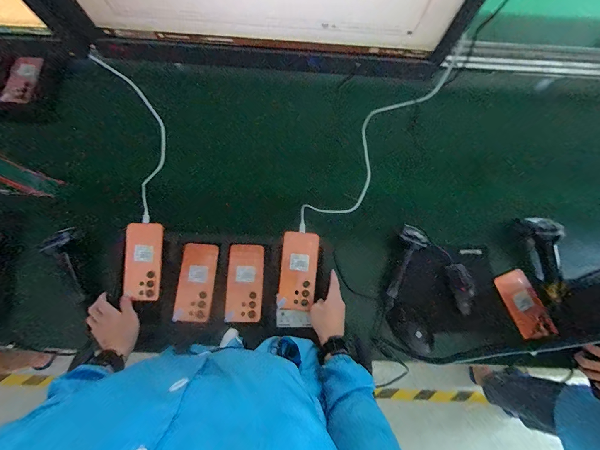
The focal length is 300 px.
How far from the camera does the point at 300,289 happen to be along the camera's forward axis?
666 mm

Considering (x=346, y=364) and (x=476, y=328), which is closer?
(x=346, y=364)

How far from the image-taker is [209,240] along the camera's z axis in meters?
0.69

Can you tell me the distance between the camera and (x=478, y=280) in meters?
0.69

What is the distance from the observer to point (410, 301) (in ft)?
2.20

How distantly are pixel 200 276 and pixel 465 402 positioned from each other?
1.24 metres

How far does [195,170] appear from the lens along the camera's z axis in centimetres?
65.8

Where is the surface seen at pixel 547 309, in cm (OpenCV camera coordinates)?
(53.6, 18.3, 65.4)

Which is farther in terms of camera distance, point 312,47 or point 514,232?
point 514,232

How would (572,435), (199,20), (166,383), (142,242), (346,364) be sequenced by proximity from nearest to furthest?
(199,20)
(166,383)
(346,364)
(142,242)
(572,435)

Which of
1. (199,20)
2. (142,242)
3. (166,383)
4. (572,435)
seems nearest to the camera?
(199,20)

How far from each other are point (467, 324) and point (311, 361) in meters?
0.38

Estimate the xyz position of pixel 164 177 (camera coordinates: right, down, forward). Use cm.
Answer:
(-29.0, -10.2, 64.9)

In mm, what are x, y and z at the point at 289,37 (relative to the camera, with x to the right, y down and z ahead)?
(-10, -185, 298)

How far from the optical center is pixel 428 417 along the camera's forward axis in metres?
1.27

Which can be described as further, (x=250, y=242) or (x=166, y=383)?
(x=250, y=242)

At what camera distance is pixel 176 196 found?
668 millimetres

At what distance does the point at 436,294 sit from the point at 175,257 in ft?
1.92

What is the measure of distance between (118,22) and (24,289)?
2.463 feet

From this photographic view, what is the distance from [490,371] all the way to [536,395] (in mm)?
170

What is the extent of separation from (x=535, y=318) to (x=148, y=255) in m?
0.86

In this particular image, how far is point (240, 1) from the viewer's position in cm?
27.1

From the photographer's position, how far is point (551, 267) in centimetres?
67.0
